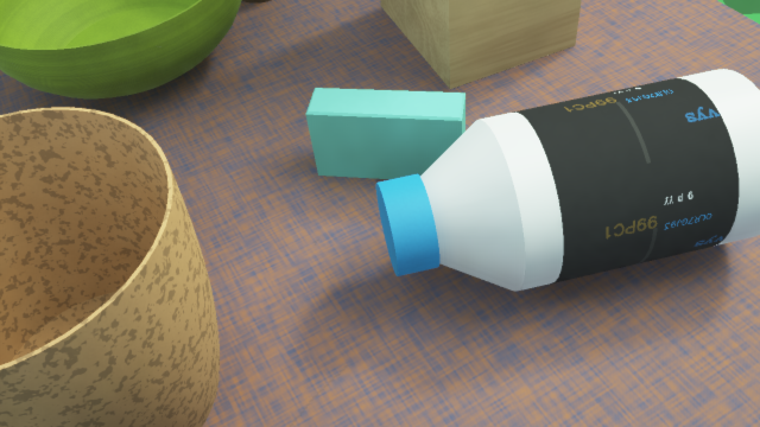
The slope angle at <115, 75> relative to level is 74 deg.
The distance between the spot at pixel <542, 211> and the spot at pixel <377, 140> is 8.2 centimetres.
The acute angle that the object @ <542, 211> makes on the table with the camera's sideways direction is 12 deg.
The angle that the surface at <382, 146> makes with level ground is 90 deg.
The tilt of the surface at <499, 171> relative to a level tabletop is 38 deg.
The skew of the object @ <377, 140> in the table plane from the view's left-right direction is 9 deg.
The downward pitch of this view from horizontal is 48 deg.
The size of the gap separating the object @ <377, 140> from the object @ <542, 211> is 1.0 centimetres.
